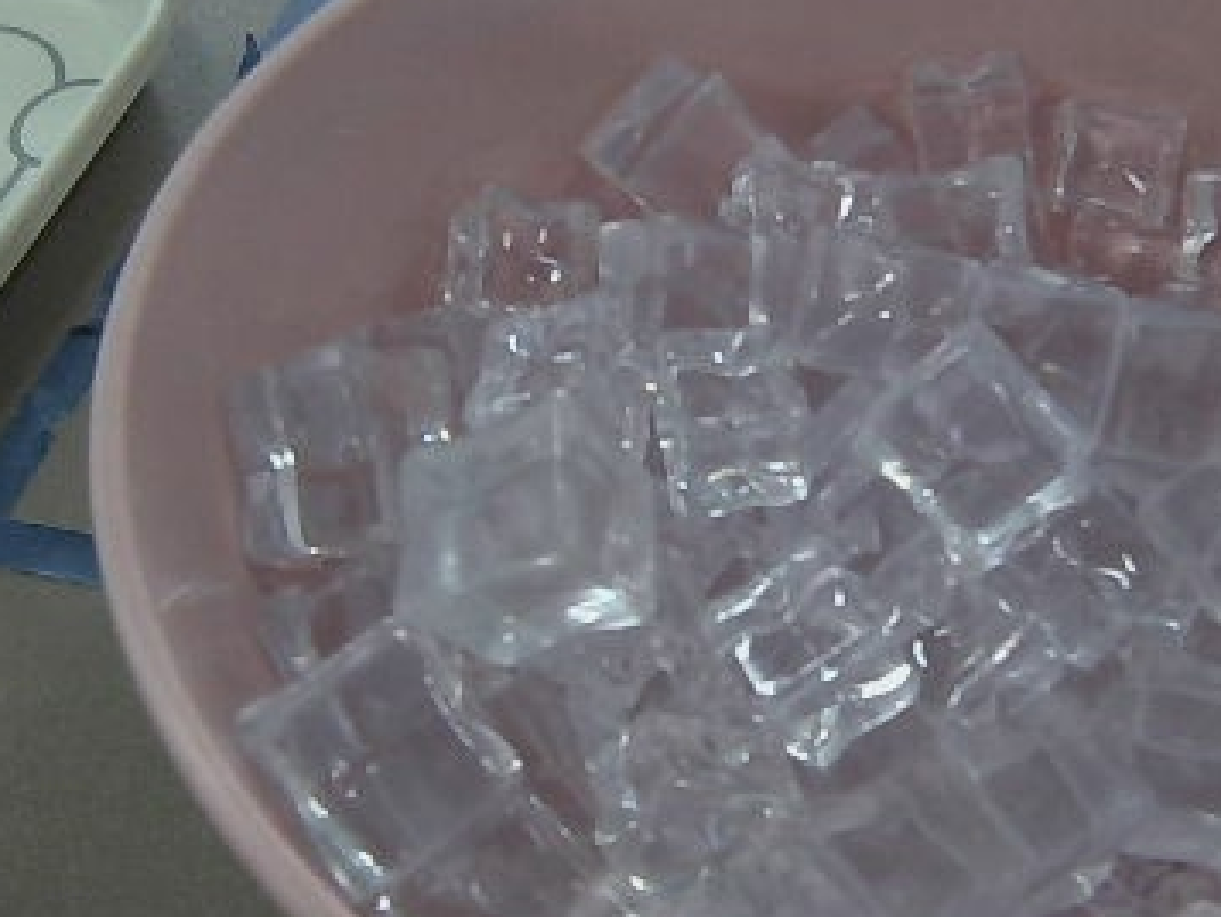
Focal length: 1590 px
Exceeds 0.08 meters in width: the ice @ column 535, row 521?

No.

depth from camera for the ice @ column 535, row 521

~18.5 centimeters.

